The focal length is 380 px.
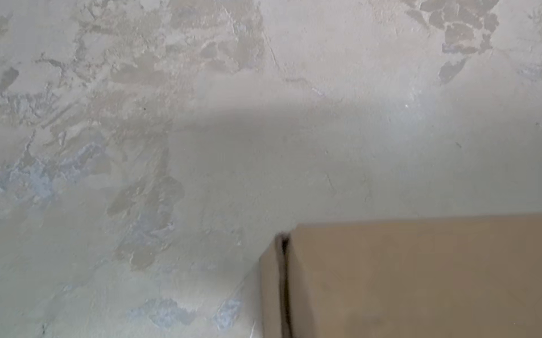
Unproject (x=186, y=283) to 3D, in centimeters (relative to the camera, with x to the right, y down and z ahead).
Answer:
(-5.2, 6.7, 25.3)

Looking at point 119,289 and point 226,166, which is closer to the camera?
point 119,289

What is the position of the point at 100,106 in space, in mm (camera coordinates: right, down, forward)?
(-120, -43, 282)

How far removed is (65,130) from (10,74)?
5.8 centimetres

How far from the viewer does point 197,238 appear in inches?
10.26

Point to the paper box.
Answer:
[520, 283]

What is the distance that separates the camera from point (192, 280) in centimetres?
25.3

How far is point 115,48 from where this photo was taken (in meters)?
0.30

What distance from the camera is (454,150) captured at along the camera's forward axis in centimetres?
28.9

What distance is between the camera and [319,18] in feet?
1.03

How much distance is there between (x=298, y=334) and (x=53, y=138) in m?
0.24

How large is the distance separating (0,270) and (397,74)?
30.2 cm

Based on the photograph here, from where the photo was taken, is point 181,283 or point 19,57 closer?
point 181,283

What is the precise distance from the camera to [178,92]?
0.947 feet

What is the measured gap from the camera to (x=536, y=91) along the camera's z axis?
1.013 ft

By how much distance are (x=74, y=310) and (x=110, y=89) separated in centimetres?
14.0

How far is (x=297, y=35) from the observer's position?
12.16 inches
